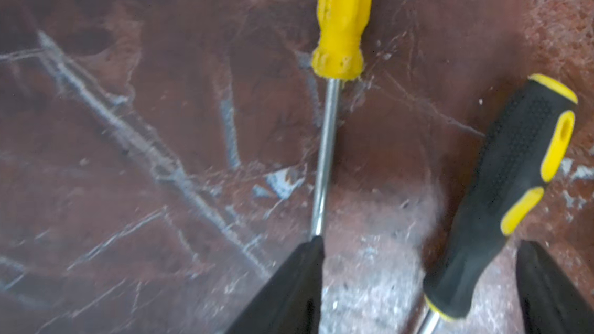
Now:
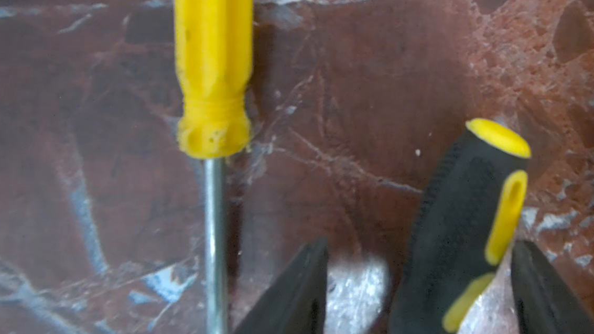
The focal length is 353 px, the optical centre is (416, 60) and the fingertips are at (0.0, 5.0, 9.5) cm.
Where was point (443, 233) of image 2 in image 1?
[509, 151]
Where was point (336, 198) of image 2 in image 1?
[415, 131]
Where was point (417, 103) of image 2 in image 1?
[483, 62]
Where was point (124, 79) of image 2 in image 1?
[269, 20]
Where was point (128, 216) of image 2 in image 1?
[259, 125]
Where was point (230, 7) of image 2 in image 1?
out of view
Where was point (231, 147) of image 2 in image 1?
[351, 73]
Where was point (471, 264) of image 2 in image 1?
[529, 177]
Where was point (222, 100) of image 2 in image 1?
[350, 36]
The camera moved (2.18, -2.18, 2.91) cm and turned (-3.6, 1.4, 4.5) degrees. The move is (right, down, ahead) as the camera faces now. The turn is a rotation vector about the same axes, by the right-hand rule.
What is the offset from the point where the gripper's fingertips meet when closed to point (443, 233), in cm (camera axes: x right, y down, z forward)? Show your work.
Same point in image 1: (509, 151)
Lens distortion: small
Corrected for the turn = (509, 151) rotated by (3.6, -1.4, -4.5) degrees = (505, 120)
Disparity in y = 120 - 233 = -113 px
Pixels from centre = 120 - 60 = 60 px
Depth = (focal length * move down - pixels from centre * move ahead) / disparity = (353 * (-2.18) - 60 * 2.91) / (-113) = (-769.54 - 174.6) / (-113) = -944.14 / (-113) = 8.4 cm
Right of the camera ~ 0.6 cm
Down from the camera ~ 3.8 cm
From the fingertips = (right, down, depth) - fingertips = (0.6, 3.8, 8.4) - (0.0, 5.0, 9.5) = (0.6, -1.2, -1.1) cm
Is that point where the fingertips would close? maybe
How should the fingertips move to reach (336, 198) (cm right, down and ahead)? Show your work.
Same point in image 1: (415, 131)
Lens distortion: small
Corrected for the turn = (415, 131) rotated by (3.6, -1.4, -4.5) degrees = (411, 108)
Disparity in y = 108 - 198 = -90 px
Pixels from centre = 108 - 60 = 48 px
Depth = (focal length * move down - pixels from centre * move ahead) / disparity = (353 * (-2.18) - 48 * 2.91) / (-90) = (-769.54 - 139.68) / (-90) = -909.22 / (-90) = 10.1 cm
Right of the camera ~ -2.3 cm
Down from the camera ~ 3.7 cm
From the fingertips = (right, down, depth) - fingertips = (-2.3, 3.7, 10.1) - (0.0, 5.0, 9.5) = (-2.3, -1.3, 0.6) cm
Is that point where the fingertips would close? maybe
